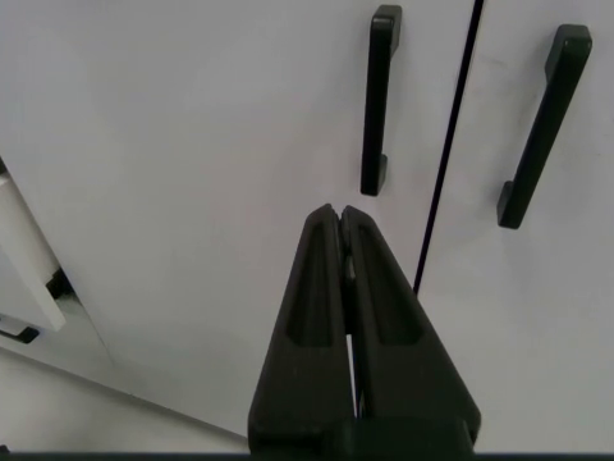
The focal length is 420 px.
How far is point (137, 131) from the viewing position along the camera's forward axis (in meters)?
0.27

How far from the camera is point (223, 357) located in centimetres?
46.9

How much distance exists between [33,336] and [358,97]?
2.145 feet

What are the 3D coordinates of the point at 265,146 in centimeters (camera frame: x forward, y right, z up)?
(25.1, -2.5, 5.0)

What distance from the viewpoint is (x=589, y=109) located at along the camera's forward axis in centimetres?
18.0

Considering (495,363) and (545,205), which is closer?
(545,205)

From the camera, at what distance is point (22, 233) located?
0.42 metres

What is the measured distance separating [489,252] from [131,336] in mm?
437

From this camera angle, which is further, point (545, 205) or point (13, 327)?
point (13, 327)

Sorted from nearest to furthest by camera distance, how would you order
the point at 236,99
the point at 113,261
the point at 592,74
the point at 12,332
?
the point at 592,74 → the point at 236,99 → the point at 113,261 → the point at 12,332

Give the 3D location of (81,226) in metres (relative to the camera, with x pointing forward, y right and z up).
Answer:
(0.377, -0.204, 0.004)

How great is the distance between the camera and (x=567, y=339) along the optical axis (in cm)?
27.3

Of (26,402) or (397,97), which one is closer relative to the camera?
(397,97)

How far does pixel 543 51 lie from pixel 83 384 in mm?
866

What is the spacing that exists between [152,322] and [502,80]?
417 mm

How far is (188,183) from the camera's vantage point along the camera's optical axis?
0.962 feet

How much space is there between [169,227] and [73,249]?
14.4cm

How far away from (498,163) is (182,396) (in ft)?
1.81

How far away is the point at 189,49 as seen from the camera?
22.0 centimetres

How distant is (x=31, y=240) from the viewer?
433mm

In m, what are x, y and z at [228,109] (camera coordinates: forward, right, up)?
(0.239, -0.045, 0.069)

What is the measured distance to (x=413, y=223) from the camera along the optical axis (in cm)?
25.1

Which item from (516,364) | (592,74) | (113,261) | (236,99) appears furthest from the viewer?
(113,261)
